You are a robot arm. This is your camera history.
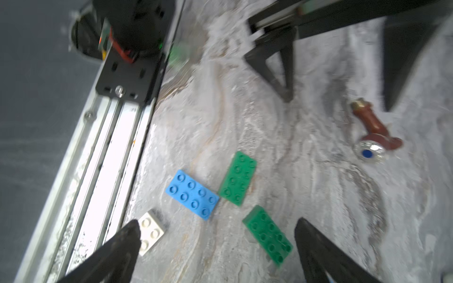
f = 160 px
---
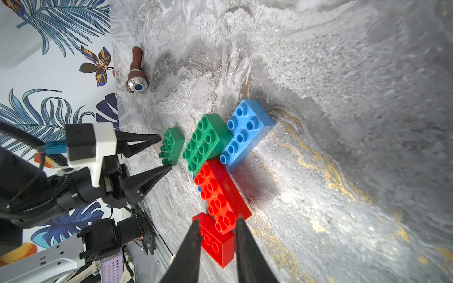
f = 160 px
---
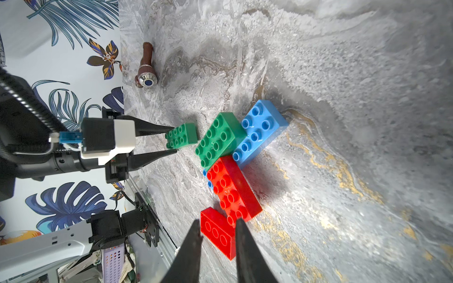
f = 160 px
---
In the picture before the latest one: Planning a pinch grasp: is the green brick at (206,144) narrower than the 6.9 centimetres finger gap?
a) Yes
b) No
a)
